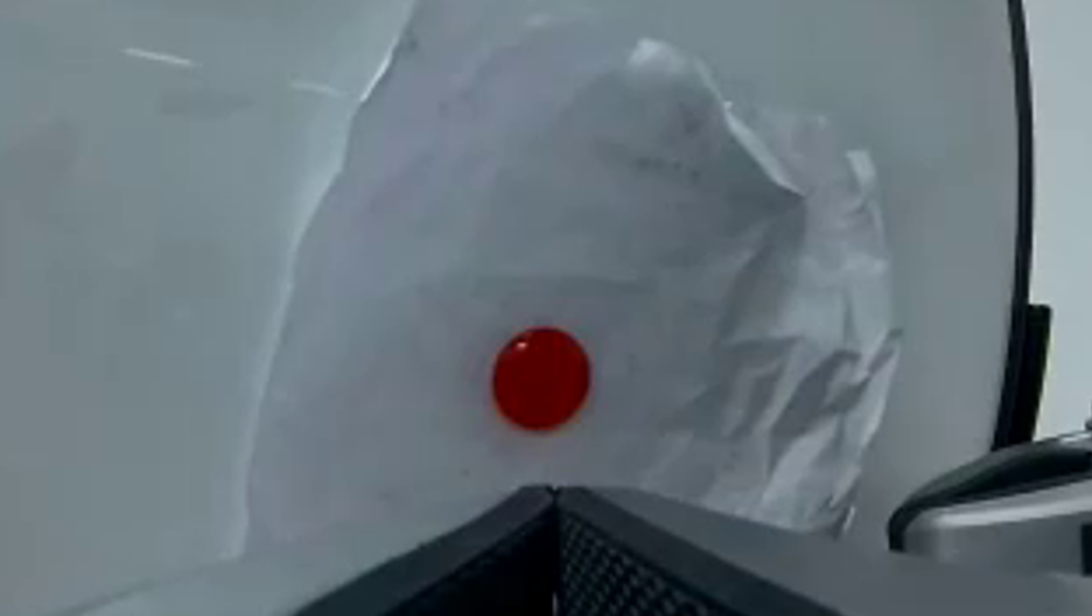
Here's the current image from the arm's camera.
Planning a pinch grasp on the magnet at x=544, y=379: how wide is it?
around 3 cm
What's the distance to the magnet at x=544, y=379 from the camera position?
around 15 cm
